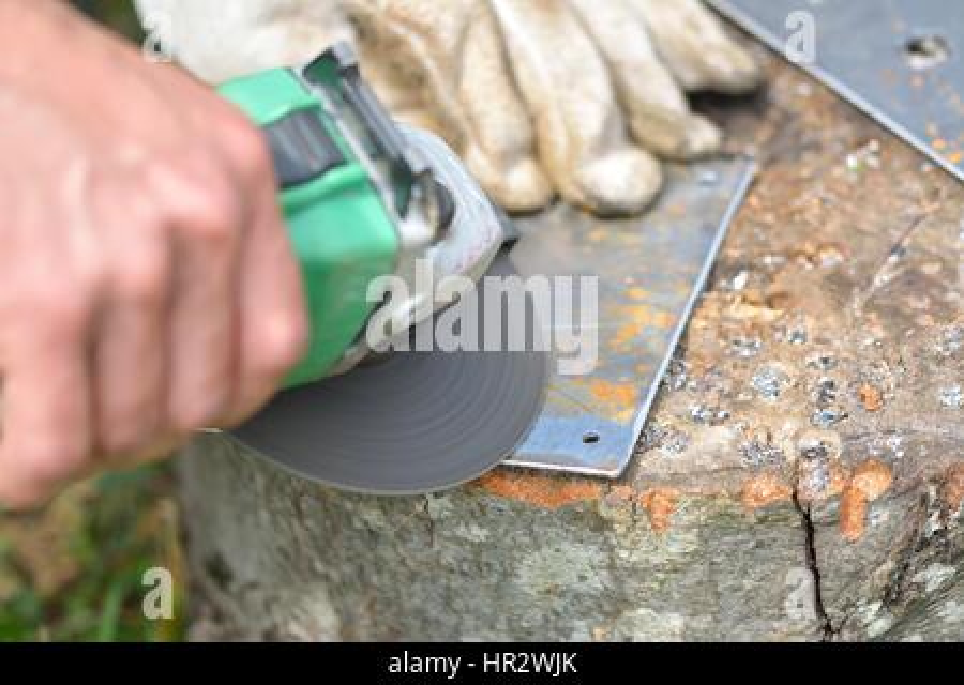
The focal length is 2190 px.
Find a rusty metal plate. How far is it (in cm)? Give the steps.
Location: (626, 309)
Edges: (558, 469), (690, 165)
Apparent span = √((690 − 558)² + (469 − 165)²) = 331 px
Actual span ≈ 12.3 cm
Depth = focal length × actual span ÷ apparent span = 2190 × 12.3 ÷ 331 = 81.4 cm
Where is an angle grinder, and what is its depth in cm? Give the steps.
Location: (348, 268)
Edges: (326, 54), (429, 491)
Apparent span = √((429 − 326)² + (491 − 54)²) = 449 px
Actual span ≈ 14.0 cm
Depth = focal length × actual span ÷ apparent span = 2190 × 14.0 ÷ 449 = 68.3 cm
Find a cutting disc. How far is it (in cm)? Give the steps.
Location: (408, 416)
Edges: (262, 454), (547, 377)
Apparent span = √((547 − 262)² + (454 − 377)²) = 295 px
Actual span ≈ 10.0 cm
Depth = focal length × actual span ÷ apparent span = 2190 × 10.0 ÷ 295 = 74.2 cm
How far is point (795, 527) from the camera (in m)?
0.761
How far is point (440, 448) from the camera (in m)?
0.748
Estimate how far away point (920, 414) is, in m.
0.762
